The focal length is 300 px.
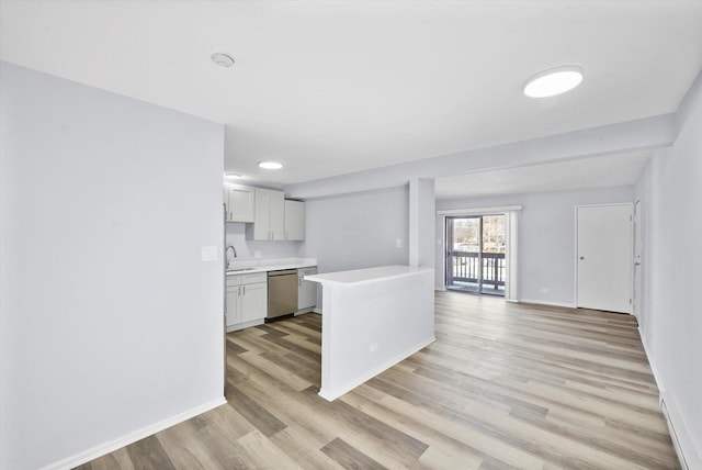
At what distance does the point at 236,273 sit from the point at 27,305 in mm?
2680

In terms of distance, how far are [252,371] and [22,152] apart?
2.46 metres

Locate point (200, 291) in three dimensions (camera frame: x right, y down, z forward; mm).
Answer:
(-1176, 440, 2377)

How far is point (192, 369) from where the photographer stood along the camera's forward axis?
7.64ft

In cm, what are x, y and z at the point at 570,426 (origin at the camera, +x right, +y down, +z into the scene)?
(158, 138, 219)

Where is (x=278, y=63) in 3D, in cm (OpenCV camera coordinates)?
(-40, -94, 168)

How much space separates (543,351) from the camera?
11.9ft

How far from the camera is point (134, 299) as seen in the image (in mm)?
2066

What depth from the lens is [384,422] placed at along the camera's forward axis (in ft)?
7.41

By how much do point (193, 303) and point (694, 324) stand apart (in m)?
3.32

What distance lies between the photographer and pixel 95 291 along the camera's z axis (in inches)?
75.5

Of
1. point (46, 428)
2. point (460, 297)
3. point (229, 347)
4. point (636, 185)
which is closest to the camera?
point (46, 428)

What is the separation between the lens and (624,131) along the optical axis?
8.07 feet

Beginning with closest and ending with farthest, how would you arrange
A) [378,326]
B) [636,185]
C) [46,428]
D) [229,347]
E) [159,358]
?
1. [46,428]
2. [159,358]
3. [378,326]
4. [229,347]
5. [636,185]

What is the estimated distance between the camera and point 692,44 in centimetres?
148

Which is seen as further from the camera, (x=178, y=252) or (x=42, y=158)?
(x=178, y=252)

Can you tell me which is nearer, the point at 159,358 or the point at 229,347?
the point at 159,358

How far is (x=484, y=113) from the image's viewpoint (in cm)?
234

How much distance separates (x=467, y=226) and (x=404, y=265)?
416 centimetres

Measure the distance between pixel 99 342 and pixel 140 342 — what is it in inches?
9.0

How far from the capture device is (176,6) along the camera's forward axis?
125cm

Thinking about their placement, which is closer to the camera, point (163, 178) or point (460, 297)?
point (163, 178)

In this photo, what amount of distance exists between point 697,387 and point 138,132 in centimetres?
386
